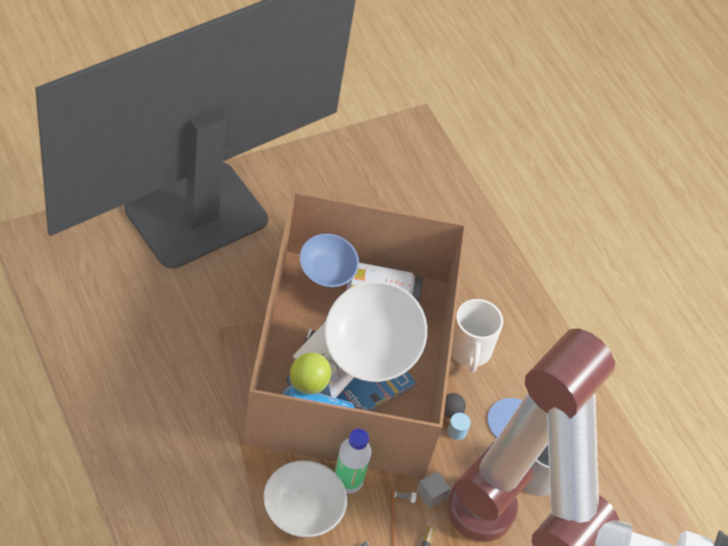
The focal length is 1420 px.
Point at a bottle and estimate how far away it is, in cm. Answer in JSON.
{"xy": [353, 460], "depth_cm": 219.9}
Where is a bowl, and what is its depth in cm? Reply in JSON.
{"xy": [329, 260], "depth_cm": 244.1}
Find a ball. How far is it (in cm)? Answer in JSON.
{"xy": [453, 404], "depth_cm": 235.7}
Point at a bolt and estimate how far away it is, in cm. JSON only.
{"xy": [407, 496], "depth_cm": 228.1}
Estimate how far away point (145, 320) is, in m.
2.422
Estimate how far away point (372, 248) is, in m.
2.497
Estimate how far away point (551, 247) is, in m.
3.781
